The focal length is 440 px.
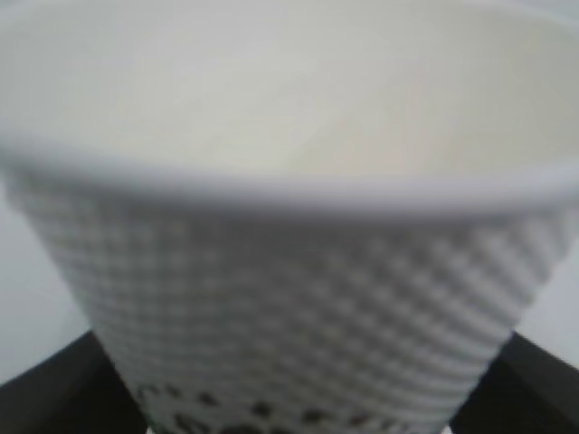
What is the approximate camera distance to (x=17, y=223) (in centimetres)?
22.5

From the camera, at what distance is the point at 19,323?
18.5 cm

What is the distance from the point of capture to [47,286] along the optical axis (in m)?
0.202

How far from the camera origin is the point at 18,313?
18.8cm

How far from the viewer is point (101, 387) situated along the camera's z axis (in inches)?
2.88

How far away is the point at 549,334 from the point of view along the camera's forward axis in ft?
0.652

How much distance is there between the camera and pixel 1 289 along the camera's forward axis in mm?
195

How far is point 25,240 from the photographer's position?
8.61 inches

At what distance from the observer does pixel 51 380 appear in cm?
7.0
